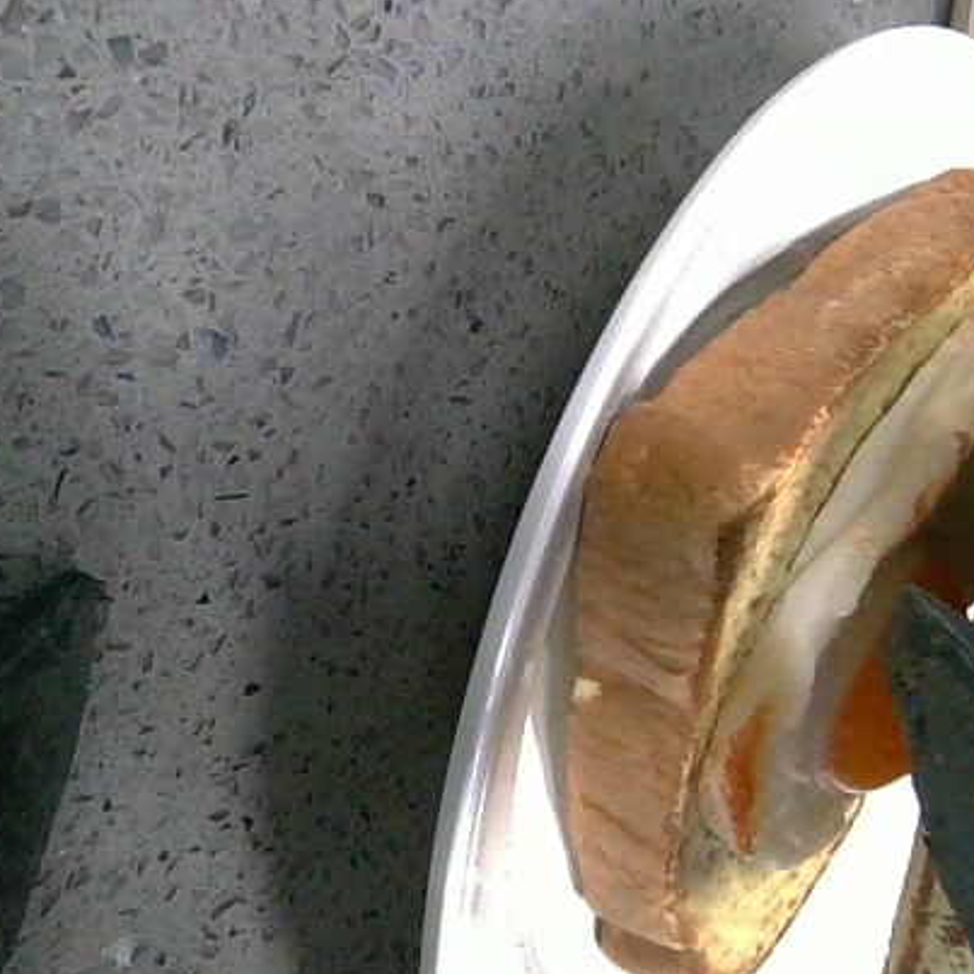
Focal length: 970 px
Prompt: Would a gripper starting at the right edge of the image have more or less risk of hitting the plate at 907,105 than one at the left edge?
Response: More.

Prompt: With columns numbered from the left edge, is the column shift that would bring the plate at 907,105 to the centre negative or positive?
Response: Negative.

